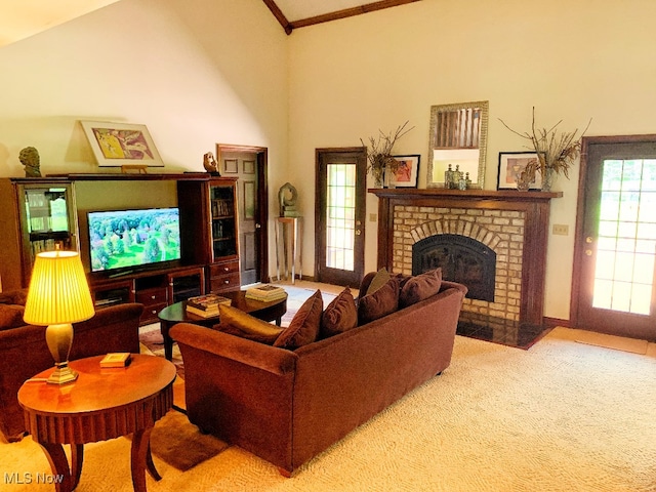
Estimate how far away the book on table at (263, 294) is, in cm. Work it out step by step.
Edge pixels: (245, 293), (287, 293)
Real span ≈ 39.8 cm
Span in the image = 287 − 245 = 42 px
Focal length ≈ 500 px
Depth = focal length × real span / span in the image = 500 × 39.8 / 42 = 473.8 cm
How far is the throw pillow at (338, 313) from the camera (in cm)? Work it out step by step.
Edge pixels: (345, 288), (345, 331)
Real span ≈ 26.4 cm
Span in the image = 331 − 288 = 43 px
Depth = focal length × real span / span in the image = 500 × 26.4 / 43 = 307.0 cm
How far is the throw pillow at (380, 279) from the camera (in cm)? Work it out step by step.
Edge pixels: (365, 294), (388, 271)
Real span ≈ 27.7 cm
Span in the image = √((388 − 365)² + (294 − 271)²) = 33 px
Depth = focal length × real span / span in the image = 500 × 27.7 / 33 = 419.7 cm
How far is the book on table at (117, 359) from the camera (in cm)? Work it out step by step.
Edge pixels: (100, 361), (130, 360)
Real span ≈ 16.0 cm
Span in the image = √((130 − 100)² + (361 − 360)²) = 30 px
Depth = focal length × real span / span in the image = 500 × 16.0 / 30 = 266.7 cm
